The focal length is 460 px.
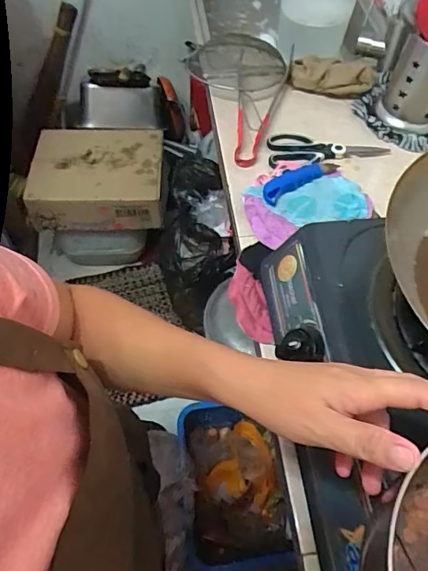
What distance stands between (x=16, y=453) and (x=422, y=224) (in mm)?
417

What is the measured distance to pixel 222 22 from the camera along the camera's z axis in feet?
3.890

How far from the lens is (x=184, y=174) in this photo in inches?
52.23

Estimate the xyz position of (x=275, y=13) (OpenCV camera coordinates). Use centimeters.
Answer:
(16.3, -72.2, 122.7)

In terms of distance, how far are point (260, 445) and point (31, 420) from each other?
0.926m

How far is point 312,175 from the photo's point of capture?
0.692 metres

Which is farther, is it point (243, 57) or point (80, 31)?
point (80, 31)

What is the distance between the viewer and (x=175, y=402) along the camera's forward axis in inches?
54.34

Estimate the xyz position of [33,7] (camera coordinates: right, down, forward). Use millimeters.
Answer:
(-534, -822, 1362)

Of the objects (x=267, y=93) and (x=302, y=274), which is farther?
(x=267, y=93)

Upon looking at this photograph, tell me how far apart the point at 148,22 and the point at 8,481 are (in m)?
1.633

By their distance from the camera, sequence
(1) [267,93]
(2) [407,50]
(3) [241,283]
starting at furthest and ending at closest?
(1) [267,93] → (2) [407,50] → (3) [241,283]

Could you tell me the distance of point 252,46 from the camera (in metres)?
0.879

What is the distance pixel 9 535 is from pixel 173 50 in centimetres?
163.2

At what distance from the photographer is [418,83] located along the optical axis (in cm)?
71.5

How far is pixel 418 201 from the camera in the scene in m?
0.462

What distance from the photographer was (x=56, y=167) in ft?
4.510

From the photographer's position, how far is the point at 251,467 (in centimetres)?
107.8

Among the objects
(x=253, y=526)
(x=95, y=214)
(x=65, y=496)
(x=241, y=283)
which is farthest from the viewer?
(x=95, y=214)

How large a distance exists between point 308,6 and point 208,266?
609 millimetres

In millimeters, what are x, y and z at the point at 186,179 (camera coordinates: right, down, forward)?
(-79, -303, 1318)

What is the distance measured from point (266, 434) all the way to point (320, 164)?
681 mm

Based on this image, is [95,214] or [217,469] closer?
[217,469]
